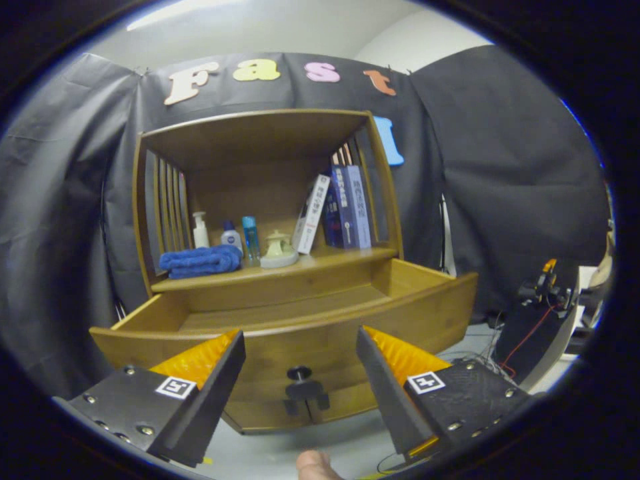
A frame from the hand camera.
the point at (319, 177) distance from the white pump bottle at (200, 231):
16 in
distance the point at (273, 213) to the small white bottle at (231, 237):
7 in
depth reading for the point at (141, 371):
2 in
